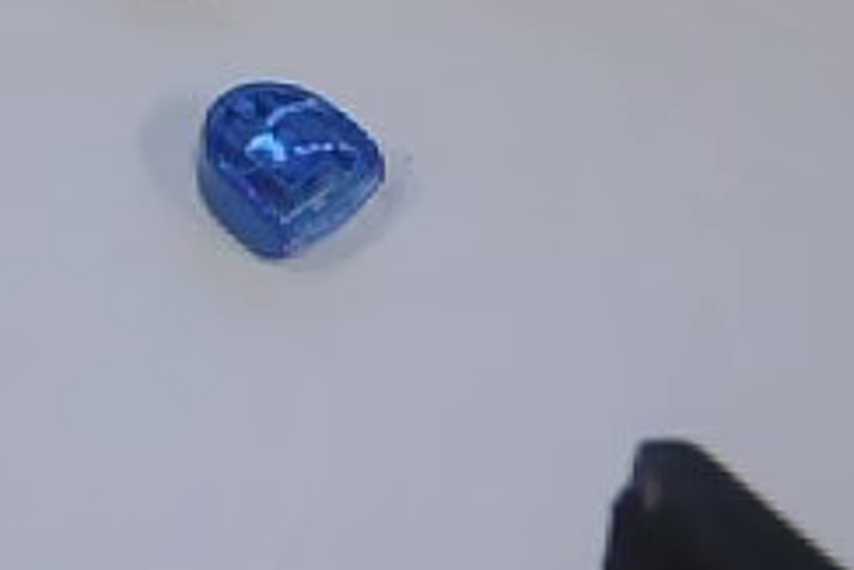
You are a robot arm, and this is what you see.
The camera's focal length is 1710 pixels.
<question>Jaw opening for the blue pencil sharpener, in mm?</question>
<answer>About 41 mm.</answer>
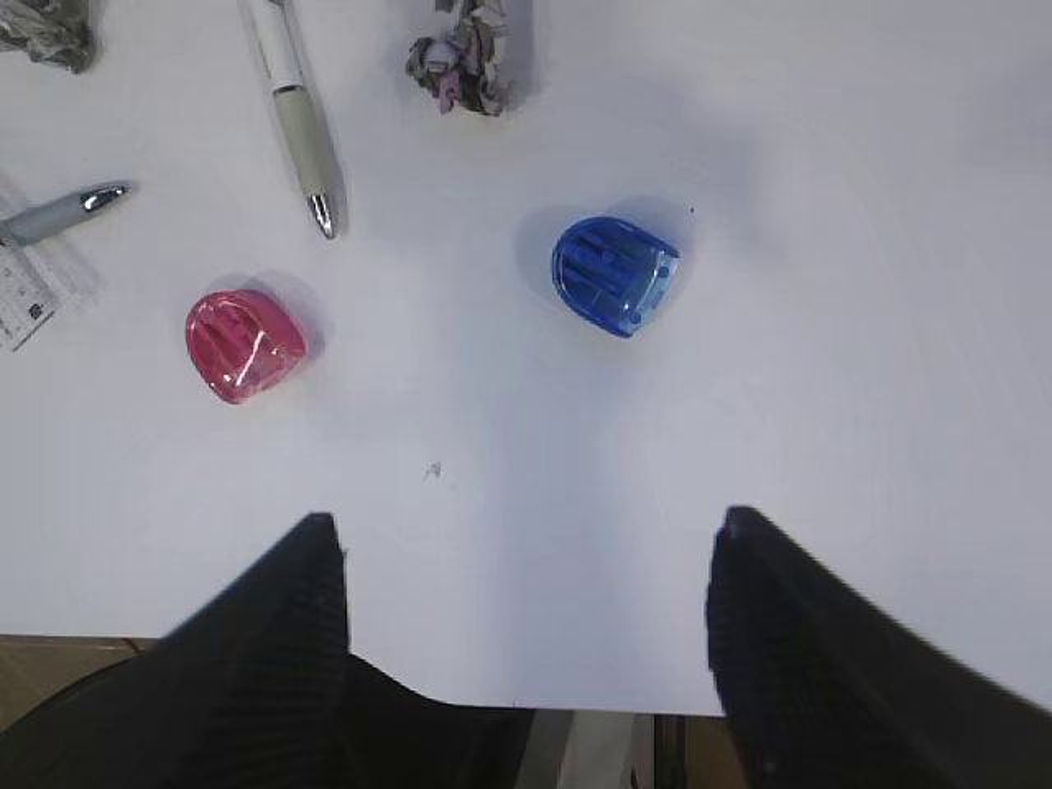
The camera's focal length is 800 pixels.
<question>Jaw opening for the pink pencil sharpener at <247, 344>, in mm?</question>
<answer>About 39 mm.</answer>
